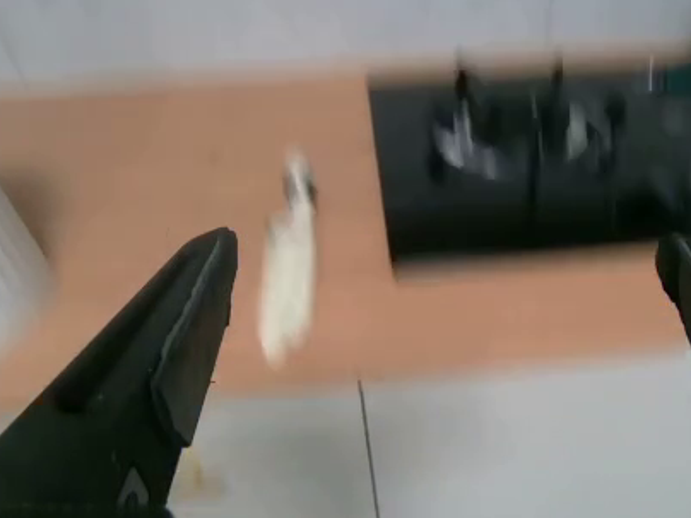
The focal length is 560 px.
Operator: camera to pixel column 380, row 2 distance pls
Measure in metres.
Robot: 0.80
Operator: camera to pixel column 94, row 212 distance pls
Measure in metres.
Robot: 0.61
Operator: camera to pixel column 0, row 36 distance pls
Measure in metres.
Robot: 0.84
